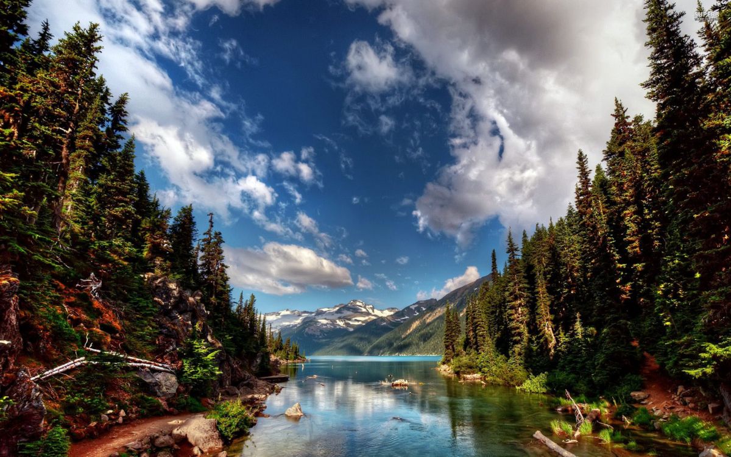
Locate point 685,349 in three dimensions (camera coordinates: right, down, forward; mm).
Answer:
(23842, 9023, 22109)

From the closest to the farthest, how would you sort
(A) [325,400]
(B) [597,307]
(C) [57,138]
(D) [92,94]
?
(C) [57,138], (D) [92,94], (B) [597,307], (A) [325,400]

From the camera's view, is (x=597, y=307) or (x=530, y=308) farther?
(x=530, y=308)

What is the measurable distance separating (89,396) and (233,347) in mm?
35826

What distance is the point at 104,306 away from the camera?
25.0 m

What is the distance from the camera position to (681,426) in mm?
21094

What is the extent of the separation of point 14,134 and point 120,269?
16945 millimetres

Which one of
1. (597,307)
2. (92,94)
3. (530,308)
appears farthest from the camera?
(530,308)

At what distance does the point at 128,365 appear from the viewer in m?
22.9

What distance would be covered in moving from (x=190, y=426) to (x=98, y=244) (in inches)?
740

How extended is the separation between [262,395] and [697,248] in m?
54.7

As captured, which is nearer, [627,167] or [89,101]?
[89,101]

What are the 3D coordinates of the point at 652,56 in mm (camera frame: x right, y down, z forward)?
(23675, -14185, 24422)

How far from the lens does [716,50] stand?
19.6 metres

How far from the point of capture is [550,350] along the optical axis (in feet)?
171

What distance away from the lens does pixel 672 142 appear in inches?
893

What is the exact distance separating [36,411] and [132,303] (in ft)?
62.8

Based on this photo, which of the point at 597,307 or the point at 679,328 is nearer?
the point at 679,328

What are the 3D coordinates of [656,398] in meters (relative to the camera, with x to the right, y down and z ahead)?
(26.17, 15.32, 26.66)

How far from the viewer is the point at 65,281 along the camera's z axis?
22859mm

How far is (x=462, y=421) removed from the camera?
1281 inches

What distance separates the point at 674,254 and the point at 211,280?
202 feet

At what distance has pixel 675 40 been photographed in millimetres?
23703
